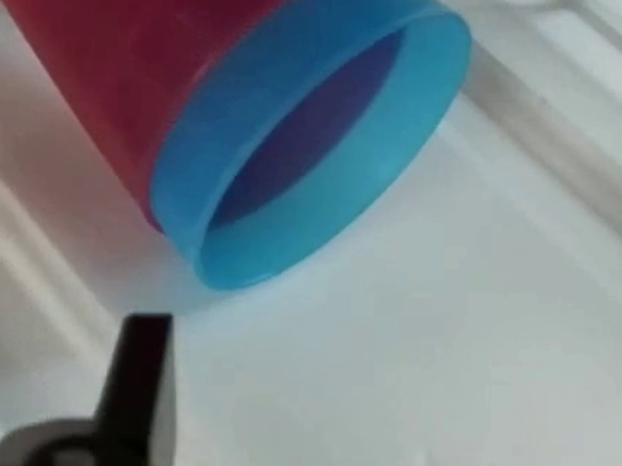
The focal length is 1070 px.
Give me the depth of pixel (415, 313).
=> 0.276 m
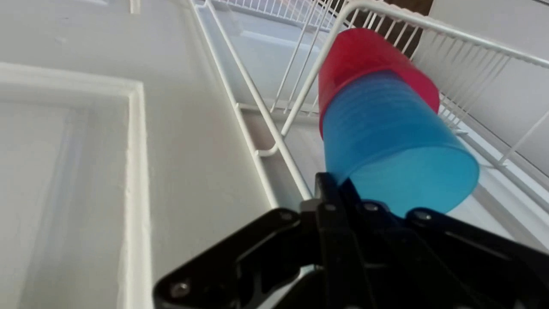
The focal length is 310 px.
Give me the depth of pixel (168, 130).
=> 0.325 m
